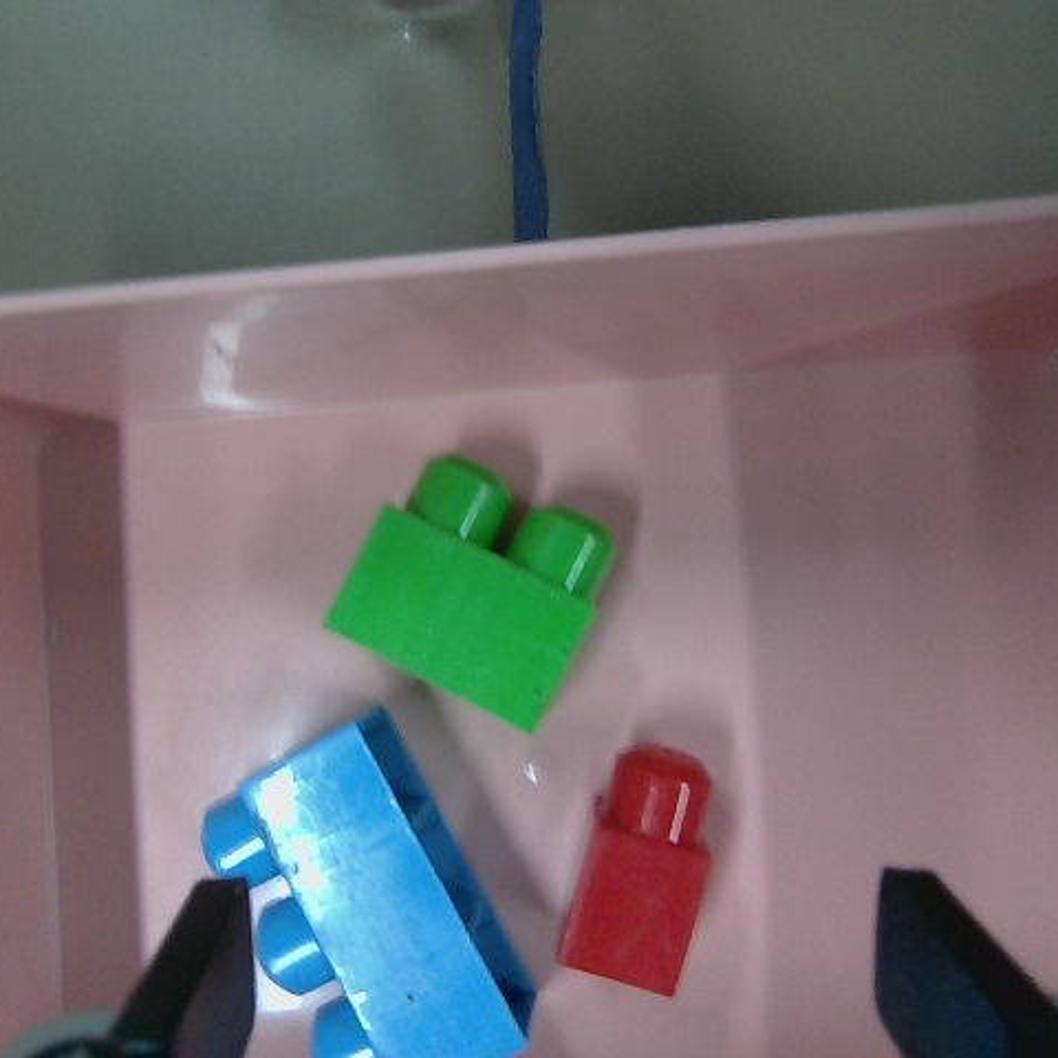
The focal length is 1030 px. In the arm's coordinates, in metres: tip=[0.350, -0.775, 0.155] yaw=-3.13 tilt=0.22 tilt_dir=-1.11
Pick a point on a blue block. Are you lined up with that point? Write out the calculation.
Blue block: at (386, 913)
Spot straight below the gripper: (573, 768)
Offset right in the picture ≈ -0.048 m
Offset up in the picture ≈ -0.031 m
Picture right, in the arm's axes = (cos(yaw), sin(yaw)) = (cos(-3.13), sin(-3.13)) = (-1.000, -0.012)
Picture up, in the arm's axes = (-sin(yaw), cos(yaw)) = (0.012, -1.000)
Move = offset right × picture right + offset up × picture up = -0.048 × (-1.000, -0.012) + (-0.031) × (0.012, -1.000) = (0.048, 0.032) m
Goal = tip + move = (0.350, -0.775) + (0.048, 0.032) = (0.398, -0.743) m
Length of the move = √(0.048² + 0.032²) = 0.058 m
Lined up (within 0.02 m)? 0.058 ≥ 0.02, so no
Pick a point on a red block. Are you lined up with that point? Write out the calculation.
Red block: at (633, 915)
Spot straight below the gripper: (573, 768)
Offset right in the picture ≈ 0.016 m
Offset up in the picture ≈ -0.032 m
Picture right, in the arm's axes = (cos(yaw), sin(yaw)) = (cos(-3.13), sin(-3.13)) = (-1.000, -0.012)
Picture up, in the arm's axes = (-sin(yaw), cos(yaw)) = (0.012, -1.000)
Move = offset right × picture right + offset up × picture up = 0.016 × (-1.000, -0.012) + (-0.032) × (0.012, -1.000) = (-0.016, 0.032) m
Goal = tip + move = (0.350, -0.775) + (-0.016, 0.032) = (0.334, -0.743) m
Length of the move = √((-0.016)² + 0.032²) = 0.036 m
Lined up (within 0.02 m)? 0.036 ≥ 0.02, so no
